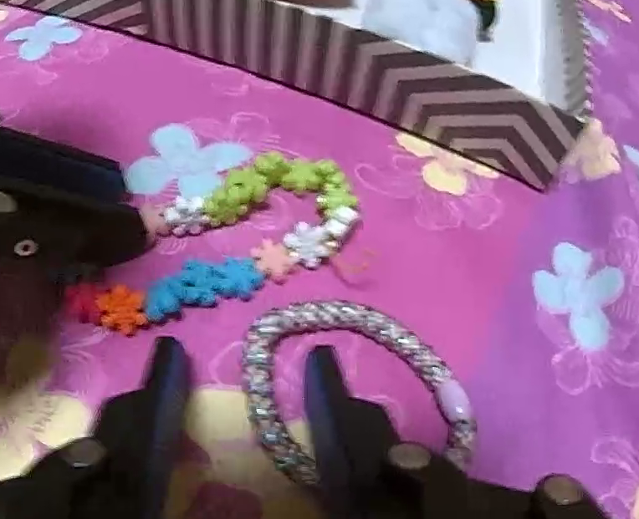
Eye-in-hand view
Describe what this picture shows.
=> Black gripper jaws reach for a sparkly beaded bracelet on a pink and purple floral cloth, with a string of colorful flower-shaped beads and a striped box nearby.
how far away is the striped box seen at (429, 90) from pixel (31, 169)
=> 5.2 inches
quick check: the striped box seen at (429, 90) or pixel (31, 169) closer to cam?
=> Pixel (31, 169)
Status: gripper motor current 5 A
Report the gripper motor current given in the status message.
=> The gripper motor current is 5 A.
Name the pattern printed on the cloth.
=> Flowers
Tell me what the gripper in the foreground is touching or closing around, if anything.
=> A beaded bracelet
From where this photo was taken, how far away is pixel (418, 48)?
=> 6.6 inches
